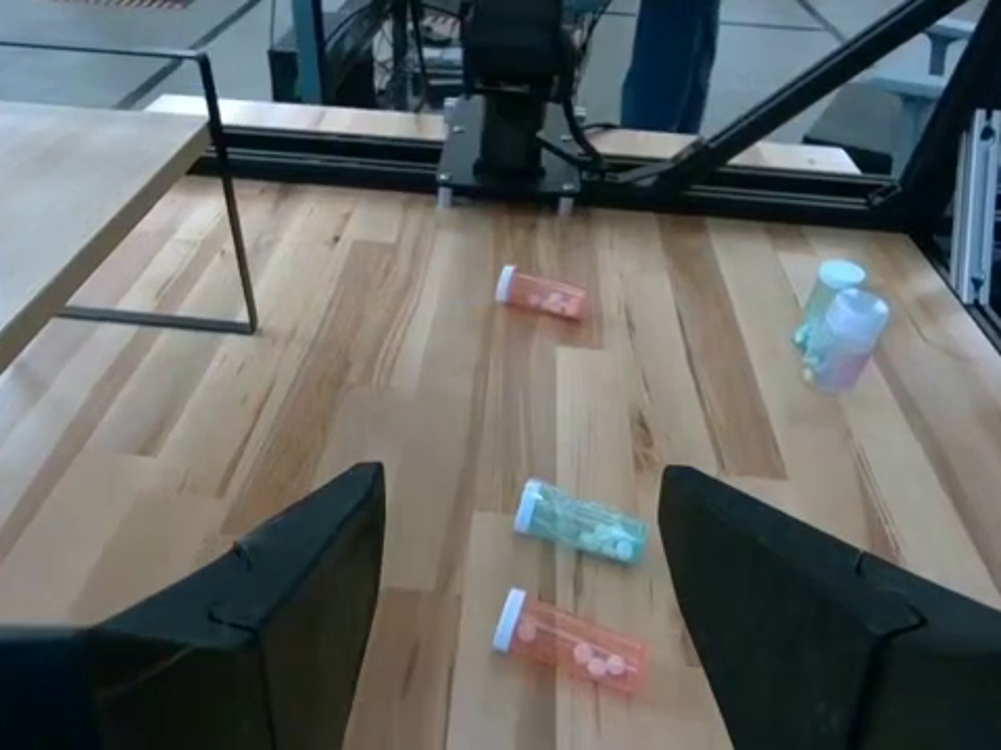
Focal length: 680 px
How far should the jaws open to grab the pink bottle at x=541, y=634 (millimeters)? 23 millimeters
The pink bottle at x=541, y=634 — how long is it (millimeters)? 65 millimeters
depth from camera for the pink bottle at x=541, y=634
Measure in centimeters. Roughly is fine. 30 centimeters
